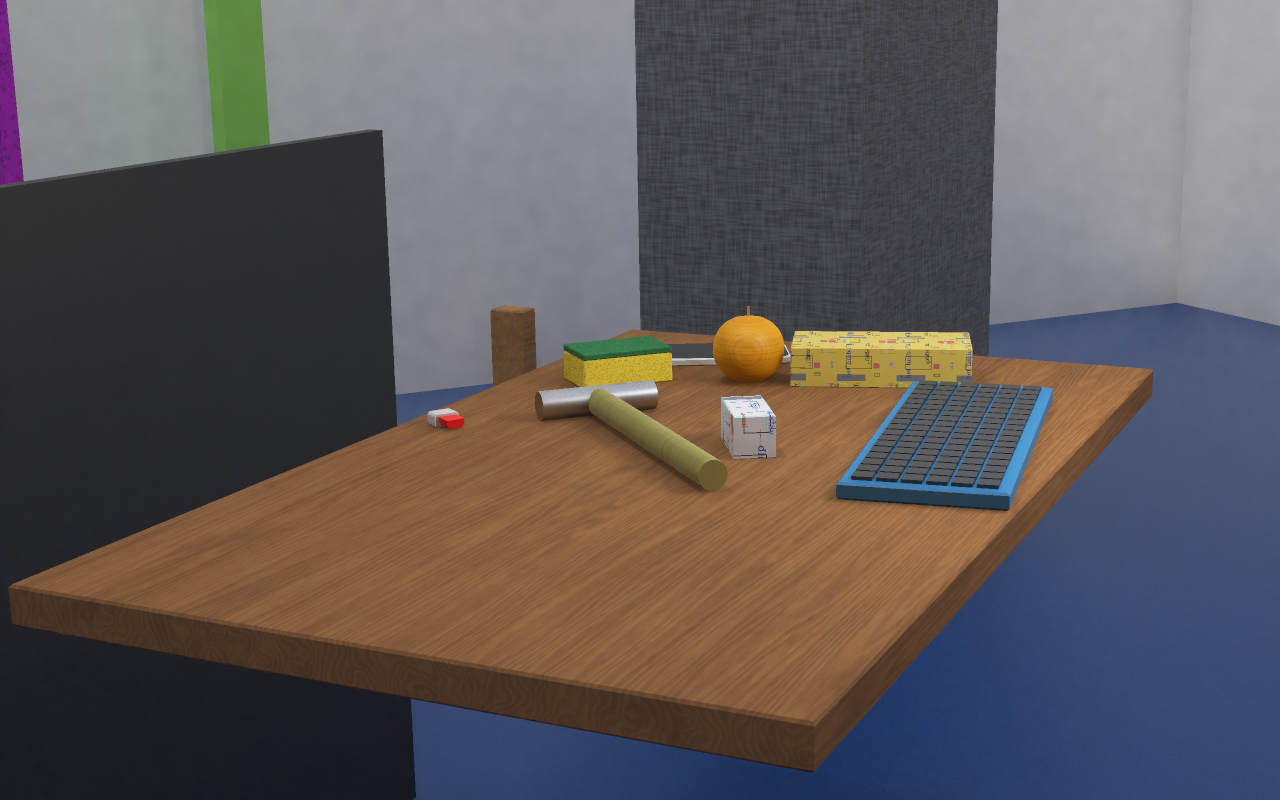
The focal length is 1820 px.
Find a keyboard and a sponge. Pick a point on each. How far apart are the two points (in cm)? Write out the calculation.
Keyboard: at (950, 446), depth ≈ 146.7 cm
Sponge: at (617, 361), depth ≈ 176.5 cm
Difference across the image ≈ 28.2 cm
Depth difference = 176.5 - 146.7 = 29.8 cm
Straight-line distance = √(difference across the image² + depth difference²) = √(28.2² + 29.8²) = 41.0 cm
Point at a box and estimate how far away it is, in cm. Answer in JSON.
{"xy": [748, 427], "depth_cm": 149.8}
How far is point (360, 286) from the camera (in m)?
2.15
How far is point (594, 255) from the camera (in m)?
4.76
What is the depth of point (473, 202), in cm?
459.0
